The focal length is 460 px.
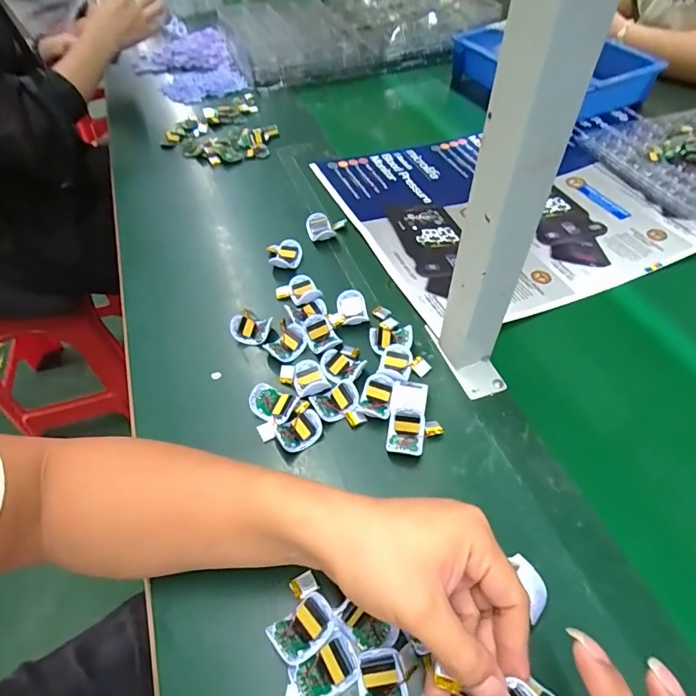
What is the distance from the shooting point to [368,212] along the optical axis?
609 mm

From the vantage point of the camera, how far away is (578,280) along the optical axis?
0.539m

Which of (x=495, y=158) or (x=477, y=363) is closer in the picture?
(x=495, y=158)

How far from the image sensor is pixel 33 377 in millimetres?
1387

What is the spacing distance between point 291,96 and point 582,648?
895mm

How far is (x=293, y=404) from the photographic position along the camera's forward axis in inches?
16.39

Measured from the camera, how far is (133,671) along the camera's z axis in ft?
1.347

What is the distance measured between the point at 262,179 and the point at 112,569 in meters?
0.539

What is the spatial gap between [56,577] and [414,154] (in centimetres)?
129.3

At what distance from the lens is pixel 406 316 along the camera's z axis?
49.0 cm

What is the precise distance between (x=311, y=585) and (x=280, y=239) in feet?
1.300

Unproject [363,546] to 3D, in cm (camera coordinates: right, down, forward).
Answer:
(0.8, 10.8, 25.2)

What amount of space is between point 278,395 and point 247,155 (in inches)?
18.08

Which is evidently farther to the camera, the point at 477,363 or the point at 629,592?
the point at 477,363

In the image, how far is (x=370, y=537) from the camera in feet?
0.833

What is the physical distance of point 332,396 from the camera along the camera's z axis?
42.7cm

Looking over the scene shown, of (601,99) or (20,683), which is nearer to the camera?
(20,683)

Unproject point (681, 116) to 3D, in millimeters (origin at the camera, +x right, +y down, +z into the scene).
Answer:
(520, -361, 723)

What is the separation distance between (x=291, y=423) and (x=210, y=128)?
0.585 m

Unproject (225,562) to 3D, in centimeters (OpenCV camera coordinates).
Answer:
(-8.1, 14.3, 30.9)

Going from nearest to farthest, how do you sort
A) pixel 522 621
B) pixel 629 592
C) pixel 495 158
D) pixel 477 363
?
pixel 522 621, pixel 495 158, pixel 629 592, pixel 477 363

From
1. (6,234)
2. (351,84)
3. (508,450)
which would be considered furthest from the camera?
(351,84)

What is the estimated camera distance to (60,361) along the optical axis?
1.399 metres
